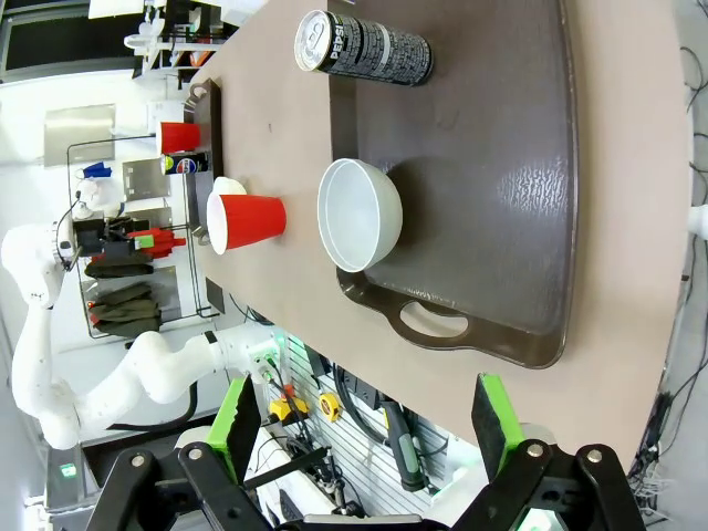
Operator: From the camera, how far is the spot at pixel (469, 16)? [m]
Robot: It's roughly 0.285 m from the lens.
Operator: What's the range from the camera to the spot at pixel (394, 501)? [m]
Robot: Looks like 0.792 m.
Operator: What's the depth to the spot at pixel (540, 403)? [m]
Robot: The camera is 0.306 m from the spot at pixel (540, 403).
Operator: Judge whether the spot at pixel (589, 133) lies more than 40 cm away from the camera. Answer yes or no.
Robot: No.
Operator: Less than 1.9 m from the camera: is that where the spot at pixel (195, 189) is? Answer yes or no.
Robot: Yes.
